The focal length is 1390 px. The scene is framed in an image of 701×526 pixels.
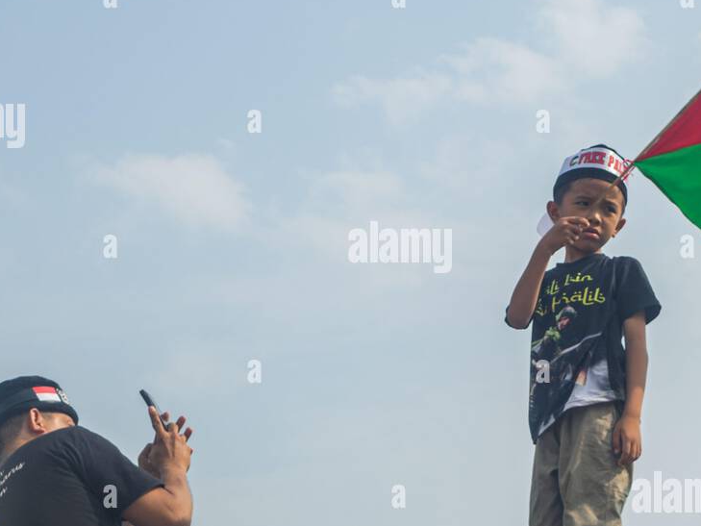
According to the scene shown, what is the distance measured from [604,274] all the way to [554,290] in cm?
24

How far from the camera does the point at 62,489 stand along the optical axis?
5005mm

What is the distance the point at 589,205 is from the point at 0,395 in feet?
8.82

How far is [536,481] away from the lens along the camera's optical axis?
5926mm

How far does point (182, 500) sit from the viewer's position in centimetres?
515

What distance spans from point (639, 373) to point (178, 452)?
194 centimetres

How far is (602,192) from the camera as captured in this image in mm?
6229

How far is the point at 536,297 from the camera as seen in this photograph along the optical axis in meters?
6.07

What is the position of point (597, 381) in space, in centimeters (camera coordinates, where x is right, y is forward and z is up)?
(104, 582, -50)

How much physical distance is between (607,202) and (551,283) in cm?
45

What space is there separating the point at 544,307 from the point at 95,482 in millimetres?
2174

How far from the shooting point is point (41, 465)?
504 centimetres

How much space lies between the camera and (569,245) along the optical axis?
20.1 feet

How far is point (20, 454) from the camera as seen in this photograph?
5127mm

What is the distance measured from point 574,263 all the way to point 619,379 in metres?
0.62

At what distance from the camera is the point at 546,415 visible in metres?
5.91

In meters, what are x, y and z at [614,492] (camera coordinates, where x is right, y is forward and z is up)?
(1.08, 5.63, -0.94)

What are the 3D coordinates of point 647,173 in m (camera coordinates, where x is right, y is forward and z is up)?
(1.42, 6.59, 0.43)
